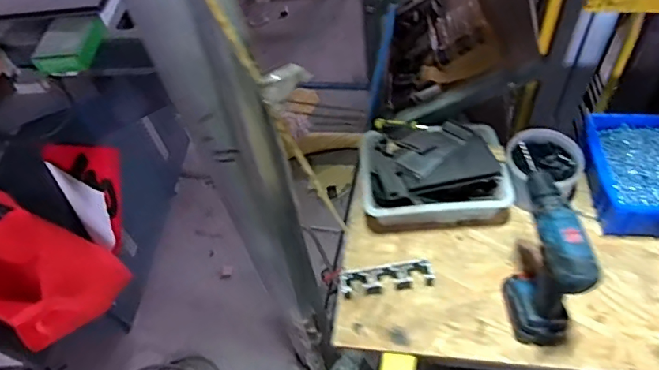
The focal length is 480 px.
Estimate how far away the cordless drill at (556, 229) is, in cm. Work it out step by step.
Edges: (540, 167), (521, 342)
Physical size: about 23.8 cm
Size in pixels = sqrt((540 - 521)^2 + (342 - 167)^2) = 176 px
Distance from the camera = focal length * physical size / size in pixels = 480 * 23.8 / 176 = 64.9 cm
